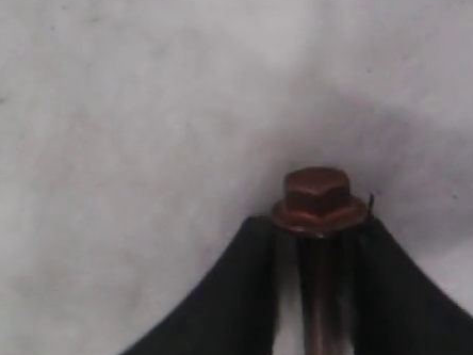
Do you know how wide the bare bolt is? 1.8 cm
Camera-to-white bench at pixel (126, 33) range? 11.9 cm.
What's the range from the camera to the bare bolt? Its depth is about 11.2 cm.
